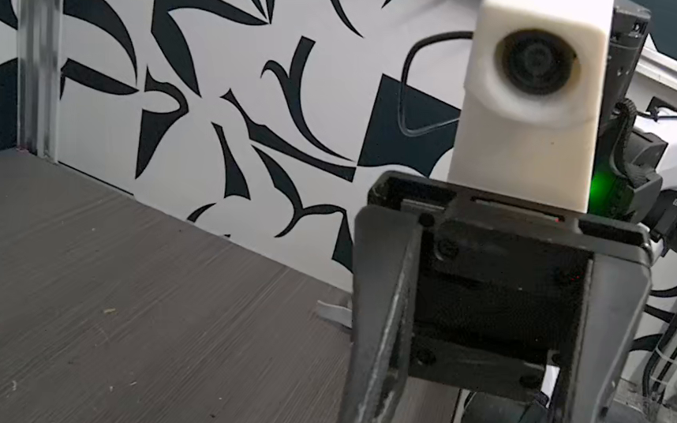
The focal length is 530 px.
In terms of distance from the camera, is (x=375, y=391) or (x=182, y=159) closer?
(x=375, y=391)

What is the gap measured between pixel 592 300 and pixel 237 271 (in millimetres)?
703

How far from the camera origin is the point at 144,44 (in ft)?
2.932

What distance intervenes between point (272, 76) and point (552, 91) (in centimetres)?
73.8

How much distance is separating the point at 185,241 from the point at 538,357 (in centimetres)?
72.0

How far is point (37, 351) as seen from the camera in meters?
0.625

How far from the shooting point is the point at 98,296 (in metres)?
0.710

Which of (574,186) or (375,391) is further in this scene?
(574,186)

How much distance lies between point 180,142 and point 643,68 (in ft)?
2.252

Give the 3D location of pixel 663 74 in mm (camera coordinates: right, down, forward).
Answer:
(403, -166, 590)

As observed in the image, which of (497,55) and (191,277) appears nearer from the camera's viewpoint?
(497,55)

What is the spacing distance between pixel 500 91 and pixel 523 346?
9.1 centimetres

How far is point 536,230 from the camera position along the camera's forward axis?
15.7 centimetres

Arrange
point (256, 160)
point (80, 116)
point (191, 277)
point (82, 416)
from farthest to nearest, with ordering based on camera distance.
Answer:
point (80, 116) → point (256, 160) → point (191, 277) → point (82, 416)

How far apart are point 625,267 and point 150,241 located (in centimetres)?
75.6

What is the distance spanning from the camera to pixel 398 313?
143 millimetres

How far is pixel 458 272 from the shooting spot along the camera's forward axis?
171mm

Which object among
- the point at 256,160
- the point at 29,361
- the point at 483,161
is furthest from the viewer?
the point at 256,160

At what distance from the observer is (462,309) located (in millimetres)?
183

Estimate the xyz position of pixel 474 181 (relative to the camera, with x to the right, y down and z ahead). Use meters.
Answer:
(0.048, -0.010, 0.180)

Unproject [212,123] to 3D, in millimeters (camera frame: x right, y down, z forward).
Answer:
(-169, -120, 896)

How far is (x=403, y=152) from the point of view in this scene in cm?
79.5

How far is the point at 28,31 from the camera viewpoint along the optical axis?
925mm
